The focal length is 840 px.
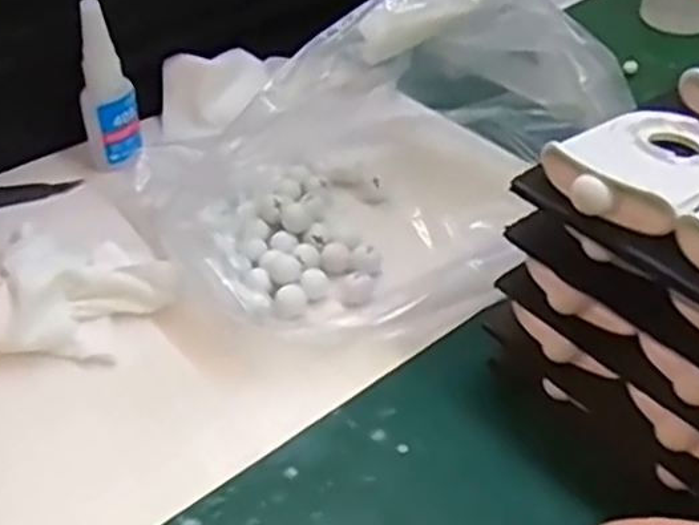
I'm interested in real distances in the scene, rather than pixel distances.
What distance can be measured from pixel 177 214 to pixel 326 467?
14.7 centimetres

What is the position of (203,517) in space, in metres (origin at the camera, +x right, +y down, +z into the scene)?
(-0.060, 0.105, 0.348)

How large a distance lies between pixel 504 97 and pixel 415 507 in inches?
12.72

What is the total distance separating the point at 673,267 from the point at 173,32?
372 millimetres

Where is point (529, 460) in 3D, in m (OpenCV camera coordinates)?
(0.081, 0.089, 0.383)

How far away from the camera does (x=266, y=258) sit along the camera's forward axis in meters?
0.450

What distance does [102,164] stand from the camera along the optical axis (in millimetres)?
528

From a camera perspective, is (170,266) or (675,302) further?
(170,266)

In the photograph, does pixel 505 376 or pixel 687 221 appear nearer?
pixel 687 221

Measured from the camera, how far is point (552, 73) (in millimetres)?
467

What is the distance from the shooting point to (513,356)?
1.343 ft

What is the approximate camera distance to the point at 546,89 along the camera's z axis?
0.484 meters

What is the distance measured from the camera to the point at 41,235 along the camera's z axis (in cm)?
43.1

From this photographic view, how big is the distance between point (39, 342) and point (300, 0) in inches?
13.61

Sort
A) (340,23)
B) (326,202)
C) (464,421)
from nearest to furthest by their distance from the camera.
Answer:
(464,421) → (340,23) → (326,202)

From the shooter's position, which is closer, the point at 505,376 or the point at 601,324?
the point at 601,324

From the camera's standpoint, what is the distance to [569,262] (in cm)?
34.7

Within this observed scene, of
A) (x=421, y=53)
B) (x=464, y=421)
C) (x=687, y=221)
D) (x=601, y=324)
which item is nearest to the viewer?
(x=687, y=221)

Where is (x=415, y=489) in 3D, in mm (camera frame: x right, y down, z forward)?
(28, 97, 361)

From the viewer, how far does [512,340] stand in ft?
1.349

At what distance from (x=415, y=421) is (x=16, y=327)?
195mm

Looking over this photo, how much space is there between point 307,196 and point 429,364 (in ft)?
0.439

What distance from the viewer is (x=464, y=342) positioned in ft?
1.404
